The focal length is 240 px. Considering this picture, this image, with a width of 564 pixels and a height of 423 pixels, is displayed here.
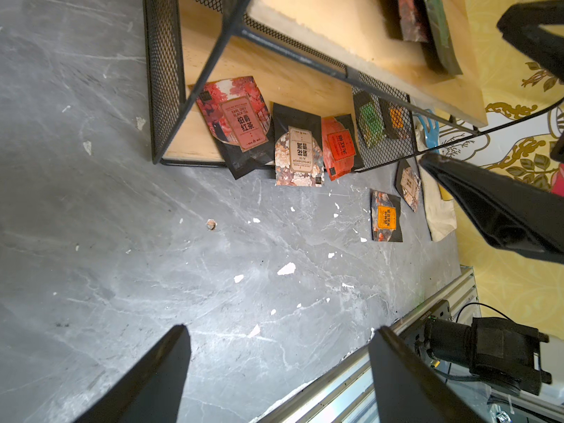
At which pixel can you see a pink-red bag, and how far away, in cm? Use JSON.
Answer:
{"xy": [234, 117], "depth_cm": 23.5}

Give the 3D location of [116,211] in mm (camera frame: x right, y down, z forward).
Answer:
(-131, 0, 184)

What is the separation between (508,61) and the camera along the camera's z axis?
0.566 m

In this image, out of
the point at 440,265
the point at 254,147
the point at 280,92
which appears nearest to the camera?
the point at 254,147

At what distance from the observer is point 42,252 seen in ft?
0.513

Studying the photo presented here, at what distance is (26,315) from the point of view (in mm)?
149

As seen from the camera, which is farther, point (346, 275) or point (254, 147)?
point (346, 275)

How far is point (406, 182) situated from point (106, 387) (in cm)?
51.9

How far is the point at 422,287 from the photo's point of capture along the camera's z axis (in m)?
0.481

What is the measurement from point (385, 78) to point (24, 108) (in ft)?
0.780

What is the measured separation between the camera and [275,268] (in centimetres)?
27.0

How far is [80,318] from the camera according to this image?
0.165 meters

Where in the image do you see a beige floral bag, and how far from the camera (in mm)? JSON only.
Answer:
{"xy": [298, 155], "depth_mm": 283}

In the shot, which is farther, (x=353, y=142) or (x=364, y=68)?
(x=353, y=142)

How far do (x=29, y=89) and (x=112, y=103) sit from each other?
48 mm

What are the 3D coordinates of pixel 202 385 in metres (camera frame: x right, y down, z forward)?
(-0.070, 0.144, 0.211)

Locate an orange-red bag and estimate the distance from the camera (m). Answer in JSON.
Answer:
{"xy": [339, 147], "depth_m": 0.330}

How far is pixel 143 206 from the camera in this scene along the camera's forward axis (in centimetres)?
19.6

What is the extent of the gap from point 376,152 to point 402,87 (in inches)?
11.53

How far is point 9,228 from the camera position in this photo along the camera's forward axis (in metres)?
0.148
